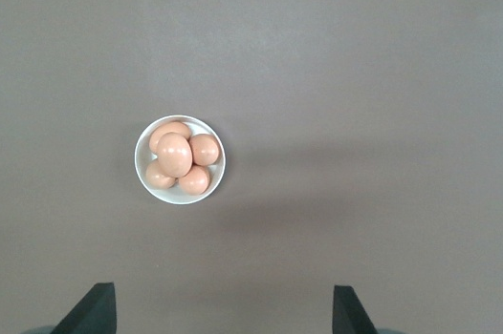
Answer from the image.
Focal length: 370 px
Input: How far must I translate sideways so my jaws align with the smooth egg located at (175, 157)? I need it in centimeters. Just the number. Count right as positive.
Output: -8.4
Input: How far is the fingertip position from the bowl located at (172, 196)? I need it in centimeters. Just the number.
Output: 35.0
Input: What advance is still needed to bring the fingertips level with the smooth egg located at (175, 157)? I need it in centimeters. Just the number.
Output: 30.8
